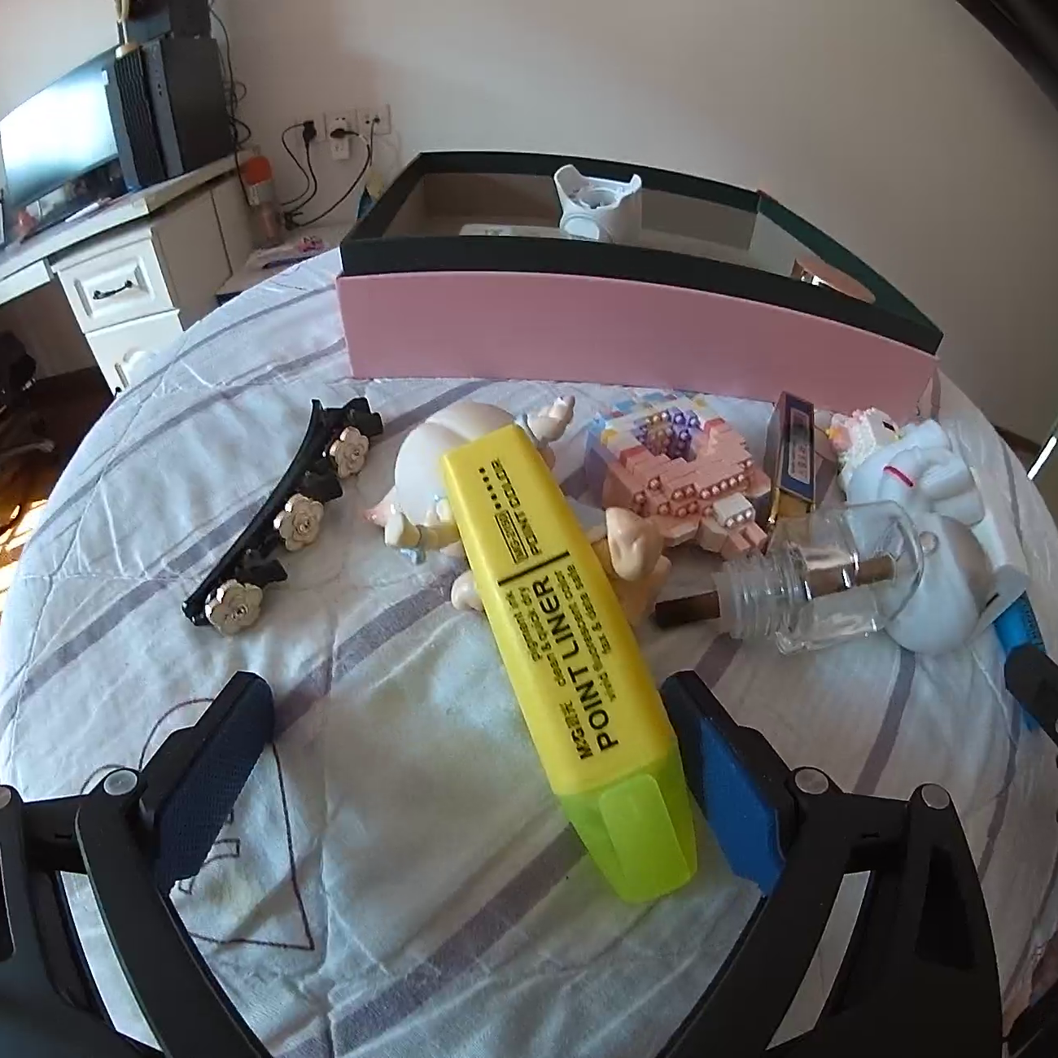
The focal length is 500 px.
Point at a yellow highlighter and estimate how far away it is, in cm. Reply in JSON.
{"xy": [578, 674], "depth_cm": 8.5}
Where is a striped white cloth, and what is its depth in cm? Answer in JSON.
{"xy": [397, 890], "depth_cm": 8.1}
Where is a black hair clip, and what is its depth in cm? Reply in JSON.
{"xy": [334, 449], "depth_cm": 14.6}
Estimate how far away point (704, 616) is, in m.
0.116
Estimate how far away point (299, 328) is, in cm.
21.8
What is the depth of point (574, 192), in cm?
24.7
